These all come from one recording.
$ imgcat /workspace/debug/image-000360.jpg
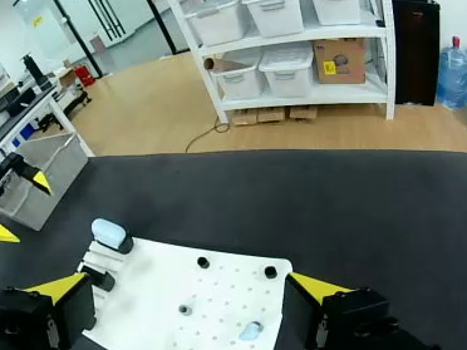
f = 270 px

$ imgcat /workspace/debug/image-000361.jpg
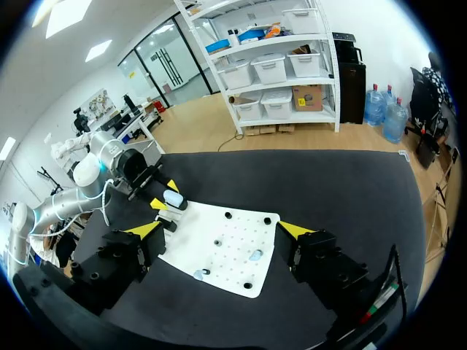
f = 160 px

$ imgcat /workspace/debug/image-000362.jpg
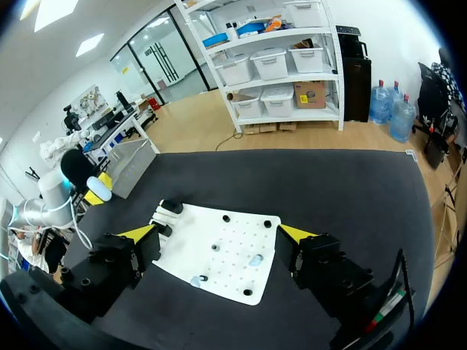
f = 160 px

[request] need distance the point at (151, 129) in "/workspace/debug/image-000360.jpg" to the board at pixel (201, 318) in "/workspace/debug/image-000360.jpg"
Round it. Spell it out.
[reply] two hundred six centimetres
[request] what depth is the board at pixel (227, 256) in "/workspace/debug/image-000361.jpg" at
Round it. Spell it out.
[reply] twenty-four centimetres
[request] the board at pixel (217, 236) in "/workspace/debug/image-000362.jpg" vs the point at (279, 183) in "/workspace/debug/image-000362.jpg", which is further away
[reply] the point at (279, 183) in "/workspace/debug/image-000362.jpg"
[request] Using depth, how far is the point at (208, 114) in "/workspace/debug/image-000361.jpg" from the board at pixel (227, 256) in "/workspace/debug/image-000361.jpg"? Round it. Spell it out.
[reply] two hundred sixty-seven centimetres
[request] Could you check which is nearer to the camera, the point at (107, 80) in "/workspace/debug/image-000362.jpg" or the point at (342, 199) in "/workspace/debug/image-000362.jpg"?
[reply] the point at (342, 199) in "/workspace/debug/image-000362.jpg"
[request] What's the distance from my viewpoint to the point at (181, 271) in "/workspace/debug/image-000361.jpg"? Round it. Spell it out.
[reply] twenty-five centimetres
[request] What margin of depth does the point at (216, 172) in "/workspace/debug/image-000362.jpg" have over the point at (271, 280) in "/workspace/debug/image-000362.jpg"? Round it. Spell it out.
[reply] twenty centimetres
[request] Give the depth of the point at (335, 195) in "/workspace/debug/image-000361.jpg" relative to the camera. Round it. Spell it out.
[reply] twenty-four centimetres
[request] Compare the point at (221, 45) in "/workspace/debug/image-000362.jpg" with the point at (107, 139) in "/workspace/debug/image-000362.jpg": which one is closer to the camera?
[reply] the point at (221, 45) in "/workspace/debug/image-000362.jpg"
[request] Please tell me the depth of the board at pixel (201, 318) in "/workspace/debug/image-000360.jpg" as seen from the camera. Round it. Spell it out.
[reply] twenty-five centimetres
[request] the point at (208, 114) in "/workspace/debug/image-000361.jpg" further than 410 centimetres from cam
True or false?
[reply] false
